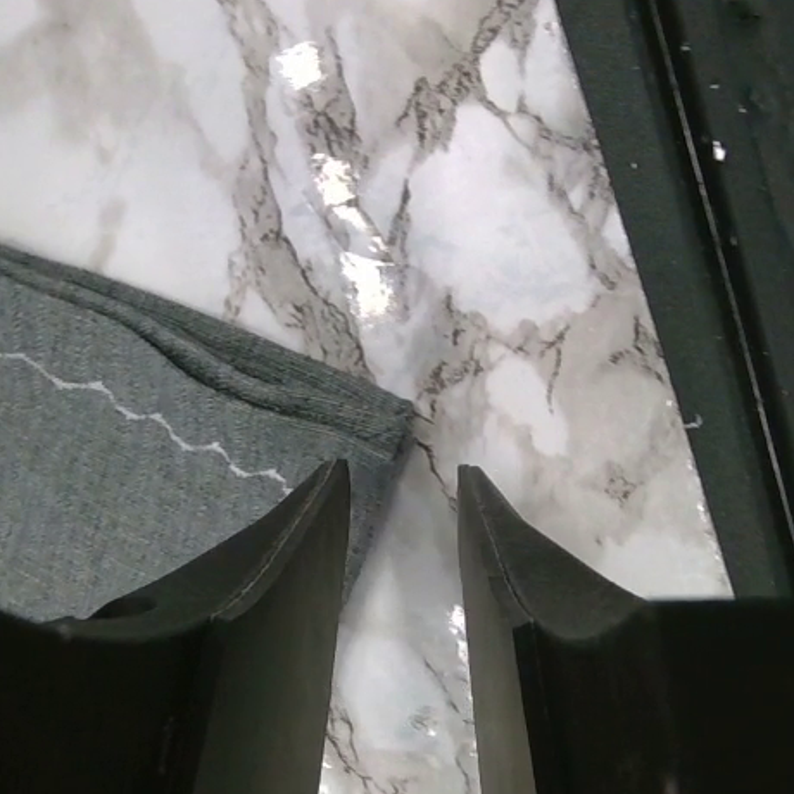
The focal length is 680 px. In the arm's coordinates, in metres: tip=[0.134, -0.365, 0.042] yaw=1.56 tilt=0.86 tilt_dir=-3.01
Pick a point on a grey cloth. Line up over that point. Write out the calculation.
Grey cloth: at (78, 430)
Spot straight below the gripper: (418, 466)
Error right in the image ≈ -0.091 m
Error up in the image ≈ 0.009 m
Image right, in the arm's axes = (cos(yaw), sin(yaw)) = (cos(1.56), sin(1.56)) = (0.011, 1.000)
Image up, in the arm's axes = (-sin(yaw), cos(yaw)) = (-1.000, 0.011)
Move = error right · image right + error up · image up = -0.091 · (0.011, 1.000) + 0.009 · (-1.000, 0.011) = (-0.010, -0.091) m
Goal = tip + move = (0.134, -0.365) + (-0.010, -0.091) = (0.124, -0.456) m
Distance to move = √((-0.010)² + (-0.091)²) = 0.092 m
Lined up before moving (within 0.02 m)? 0.092 ≥ 0.02, so no
